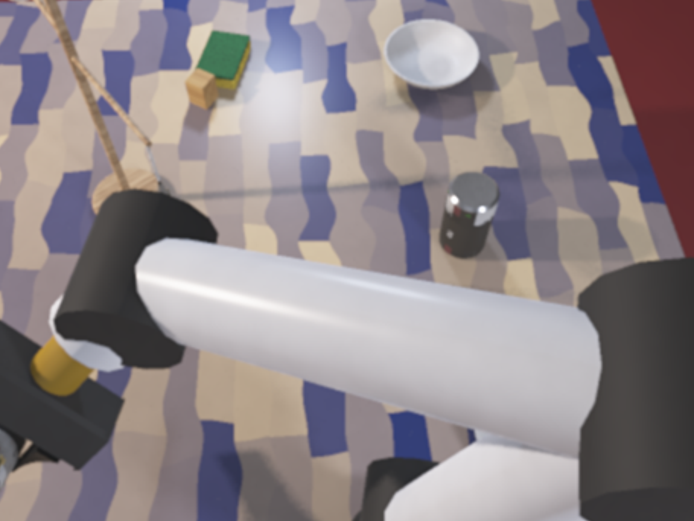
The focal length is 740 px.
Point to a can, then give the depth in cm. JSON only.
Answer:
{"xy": [467, 214], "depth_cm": 94.7}

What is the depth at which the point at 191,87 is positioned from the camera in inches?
45.59

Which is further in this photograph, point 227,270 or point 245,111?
point 245,111

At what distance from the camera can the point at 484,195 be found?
3.118 ft

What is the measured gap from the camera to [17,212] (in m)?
1.078

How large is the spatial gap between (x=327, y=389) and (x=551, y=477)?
0.540 metres

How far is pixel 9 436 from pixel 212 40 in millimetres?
764

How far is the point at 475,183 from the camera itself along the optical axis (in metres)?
0.960

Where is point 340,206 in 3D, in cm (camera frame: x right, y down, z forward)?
(-1.0, -8.0, 108.9)

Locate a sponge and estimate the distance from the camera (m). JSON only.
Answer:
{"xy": [224, 57], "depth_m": 1.210}

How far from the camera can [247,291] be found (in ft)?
1.616

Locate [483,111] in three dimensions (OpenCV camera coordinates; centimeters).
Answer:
(21.9, -23.9, 118.8)

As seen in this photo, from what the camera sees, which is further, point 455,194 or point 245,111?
point 245,111

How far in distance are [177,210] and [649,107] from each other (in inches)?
84.34

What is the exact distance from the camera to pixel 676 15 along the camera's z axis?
2.598m

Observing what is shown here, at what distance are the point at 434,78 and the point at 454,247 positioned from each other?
0.346 m

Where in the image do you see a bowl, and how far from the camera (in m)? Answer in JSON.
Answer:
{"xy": [431, 54], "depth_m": 1.250}

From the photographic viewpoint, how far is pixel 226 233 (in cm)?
106.2

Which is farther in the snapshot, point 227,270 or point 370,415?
point 370,415

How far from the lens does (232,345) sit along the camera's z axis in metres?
0.506
